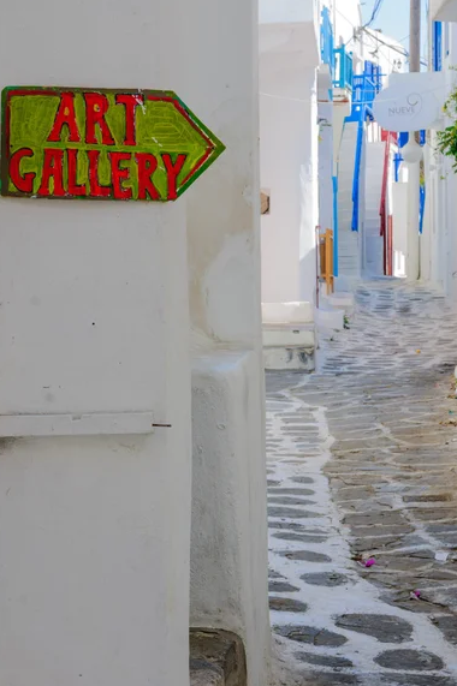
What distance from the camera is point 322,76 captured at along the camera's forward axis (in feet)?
59.7

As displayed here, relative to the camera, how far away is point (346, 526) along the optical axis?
19.9 ft

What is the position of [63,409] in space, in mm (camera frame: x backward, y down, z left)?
(-2215, 134, 336)

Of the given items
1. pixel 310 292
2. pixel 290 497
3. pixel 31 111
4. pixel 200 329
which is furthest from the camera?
pixel 310 292

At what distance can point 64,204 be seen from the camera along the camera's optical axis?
220 cm

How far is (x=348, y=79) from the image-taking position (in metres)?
26.6

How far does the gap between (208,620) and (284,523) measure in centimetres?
290

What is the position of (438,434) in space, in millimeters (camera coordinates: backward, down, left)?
(-8513, 714, -1639)

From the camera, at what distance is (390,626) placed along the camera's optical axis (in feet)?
14.5

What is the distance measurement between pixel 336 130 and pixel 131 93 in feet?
82.6

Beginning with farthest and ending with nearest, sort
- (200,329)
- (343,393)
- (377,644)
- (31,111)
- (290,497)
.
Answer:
1. (343,393)
2. (290,497)
3. (377,644)
4. (200,329)
5. (31,111)

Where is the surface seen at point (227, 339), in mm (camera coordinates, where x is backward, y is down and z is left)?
(-3506, -12, 2)

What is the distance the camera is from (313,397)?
1063cm

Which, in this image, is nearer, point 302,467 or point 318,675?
point 318,675

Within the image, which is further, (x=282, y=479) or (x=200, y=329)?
(x=282, y=479)

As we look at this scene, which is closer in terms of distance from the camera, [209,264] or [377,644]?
[209,264]

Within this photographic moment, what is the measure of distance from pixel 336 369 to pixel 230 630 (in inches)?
367

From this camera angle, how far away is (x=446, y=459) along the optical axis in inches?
300

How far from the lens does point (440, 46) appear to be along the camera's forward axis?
21.8 meters

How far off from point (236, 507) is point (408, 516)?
128 inches

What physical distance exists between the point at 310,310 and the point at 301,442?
4.45 metres

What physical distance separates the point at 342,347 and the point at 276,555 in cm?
900

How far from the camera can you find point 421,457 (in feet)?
25.4
